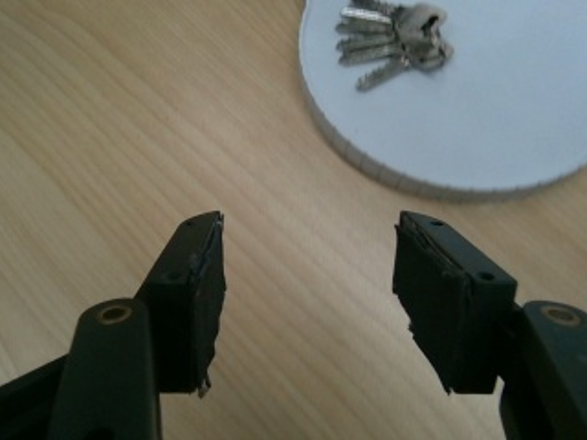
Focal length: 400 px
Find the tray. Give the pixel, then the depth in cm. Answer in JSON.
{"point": [529, 118], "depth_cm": 19.4}
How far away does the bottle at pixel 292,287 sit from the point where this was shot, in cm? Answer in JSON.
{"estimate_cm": null}
